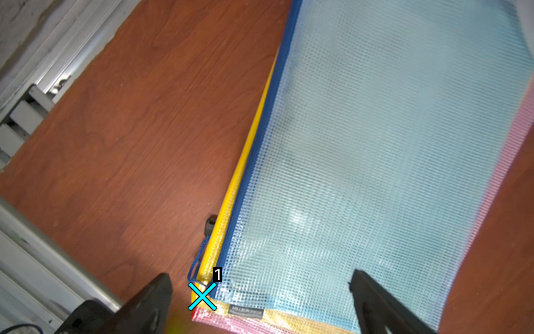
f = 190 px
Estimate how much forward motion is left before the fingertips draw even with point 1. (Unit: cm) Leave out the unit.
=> 4.2
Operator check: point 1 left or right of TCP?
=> left
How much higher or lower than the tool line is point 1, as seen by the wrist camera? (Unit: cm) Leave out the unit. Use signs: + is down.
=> +8.8
